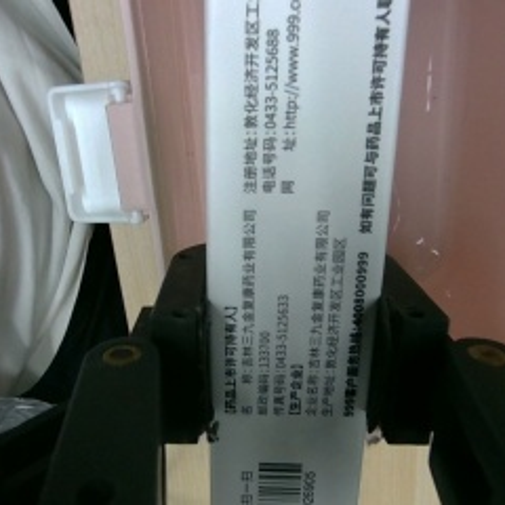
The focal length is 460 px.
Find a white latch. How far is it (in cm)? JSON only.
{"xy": [93, 177], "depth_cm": 16.0}
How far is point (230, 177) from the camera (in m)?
0.075
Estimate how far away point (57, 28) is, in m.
0.279
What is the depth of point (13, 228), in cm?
28.1
